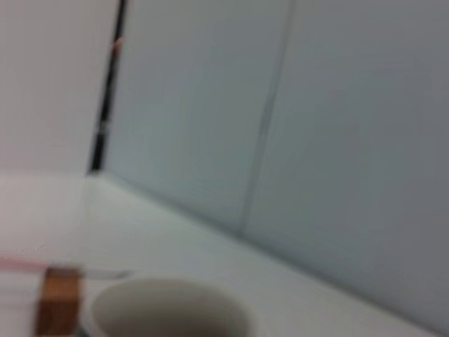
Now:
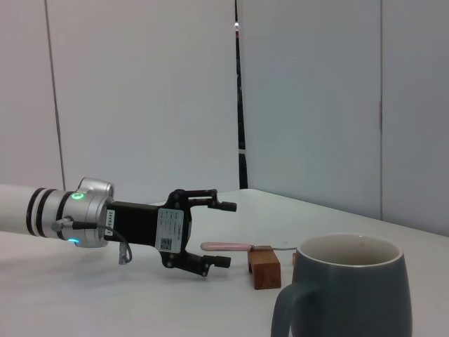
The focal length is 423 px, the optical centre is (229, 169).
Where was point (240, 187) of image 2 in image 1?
[87, 174]
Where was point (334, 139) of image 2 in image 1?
[206, 136]
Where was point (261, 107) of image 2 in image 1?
[130, 81]
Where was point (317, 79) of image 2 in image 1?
[199, 63]
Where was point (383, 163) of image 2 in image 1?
[253, 174]
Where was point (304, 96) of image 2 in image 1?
[181, 79]
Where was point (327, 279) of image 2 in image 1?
out of view
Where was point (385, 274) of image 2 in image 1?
out of view
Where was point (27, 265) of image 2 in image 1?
out of view
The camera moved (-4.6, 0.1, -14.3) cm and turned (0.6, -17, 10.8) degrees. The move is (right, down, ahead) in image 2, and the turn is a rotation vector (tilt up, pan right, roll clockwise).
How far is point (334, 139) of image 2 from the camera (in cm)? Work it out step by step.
Same point in image 1: (206, 136)
Lens distortion: small
Corrected for the turn = (206, 136) rotated by (-0.6, 17, -10.8) degrees = (327, 133)
Disparity in x = 327 - 334 = -7 px, too small to triangulate
Depth ≈ 81.2 cm
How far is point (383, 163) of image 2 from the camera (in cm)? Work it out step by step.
Same point in image 1: (253, 174)
Lens distortion: small
Corrected for the turn = (253, 174) rotated by (-0.6, 17, -10.8) degrees = (385, 162)
Disparity in x = 385 - 383 = 2 px, too small to triangulate
Depth ≈ 72.0 cm
